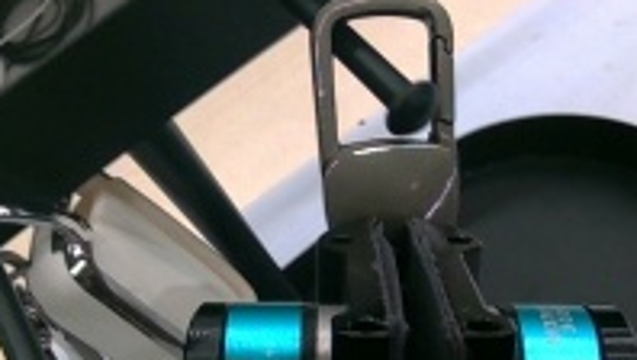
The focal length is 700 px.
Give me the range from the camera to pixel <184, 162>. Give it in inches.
6.0

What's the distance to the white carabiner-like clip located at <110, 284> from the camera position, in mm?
121

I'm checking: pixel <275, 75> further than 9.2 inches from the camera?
Yes.

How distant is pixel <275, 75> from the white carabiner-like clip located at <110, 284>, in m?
0.256

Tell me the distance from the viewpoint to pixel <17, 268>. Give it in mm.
116

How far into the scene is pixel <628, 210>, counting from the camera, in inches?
10.7

